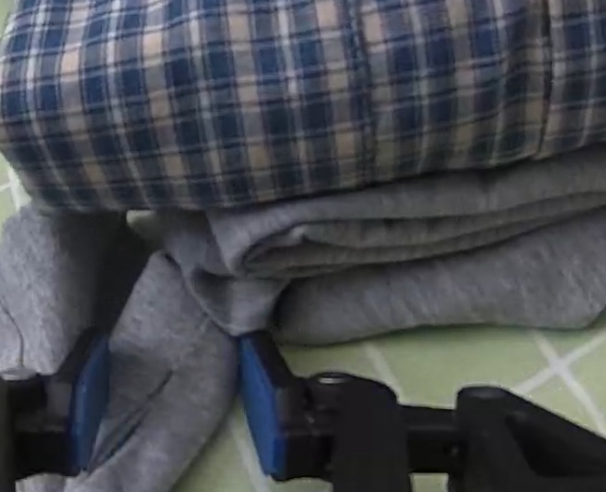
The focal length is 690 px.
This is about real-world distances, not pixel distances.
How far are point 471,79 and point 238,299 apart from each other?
72 mm

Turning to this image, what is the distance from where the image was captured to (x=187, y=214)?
6.26 inches

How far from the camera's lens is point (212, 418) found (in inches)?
5.76

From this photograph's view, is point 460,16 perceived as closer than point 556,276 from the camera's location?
Yes

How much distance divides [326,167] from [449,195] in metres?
0.031

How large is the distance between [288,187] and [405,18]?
42mm

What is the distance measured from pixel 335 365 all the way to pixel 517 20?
9.3cm

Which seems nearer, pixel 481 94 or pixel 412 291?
pixel 481 94

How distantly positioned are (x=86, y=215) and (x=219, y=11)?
56 millimetres

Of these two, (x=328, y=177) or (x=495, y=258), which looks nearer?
(x=328, y=177)

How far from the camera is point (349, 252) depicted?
0.158 metres

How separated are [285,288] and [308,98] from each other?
0.184 ft

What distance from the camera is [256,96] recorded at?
12.9 centimetres

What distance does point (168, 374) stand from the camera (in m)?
0.146

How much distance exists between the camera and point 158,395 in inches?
5.63

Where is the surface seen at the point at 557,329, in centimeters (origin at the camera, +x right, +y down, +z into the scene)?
(6.5, 2.2, 16.7)

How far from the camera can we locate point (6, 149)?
0.133 meters

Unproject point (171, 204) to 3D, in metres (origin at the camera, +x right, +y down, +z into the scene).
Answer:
(-0.028, -0.009, 0.147)

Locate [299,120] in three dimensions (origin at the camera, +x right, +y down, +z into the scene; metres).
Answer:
(0.000, -0.024, 0.131)

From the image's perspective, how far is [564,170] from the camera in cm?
15.4

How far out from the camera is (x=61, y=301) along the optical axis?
14.7cm
